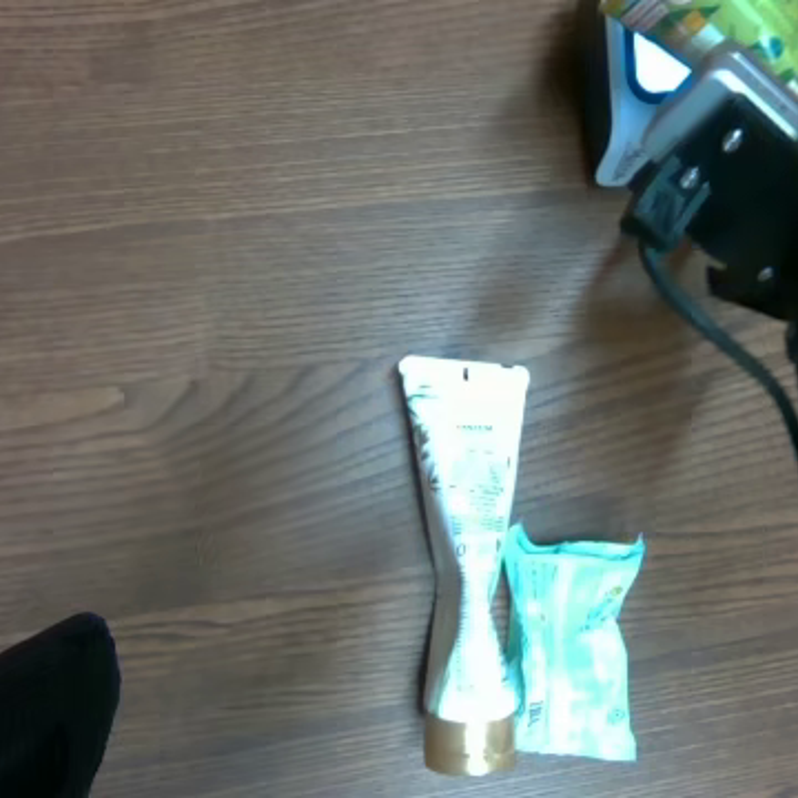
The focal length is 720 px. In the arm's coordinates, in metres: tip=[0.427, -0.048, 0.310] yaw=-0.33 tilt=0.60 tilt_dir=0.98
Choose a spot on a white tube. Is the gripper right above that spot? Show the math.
White tube: pixel (466, 395)
Spot straight below the gripper: (381, 525)
Gap right in the picture ≈ 0.043 m
Gap up in the picture ≈ 0.072 m
Picture right, in the arm's axes = (cos(yaw), sin(yaw)) = (cos(-0.33), sin(-0.33)) = (0.946, -0.324)
Picture up, in the arm's axes = (-sin(yaw), cos(yaw)) = (0.324, 0.946)
Move = gap right × picture right + gap up × picture up = 0.043 × (0.946, -0.324) + 0.072 × (0.324, 0.946) = (0.064, 0.054) m
Goal = tip + move = (0.427, -0.048) + (0.064, 0.054) = (0.491, 0.006) m
Distance to move = √(0.064² + 0.054²) = 0.084 m
Lined up (within 0.02 m)? 0.084 ≥ 0.02, so no
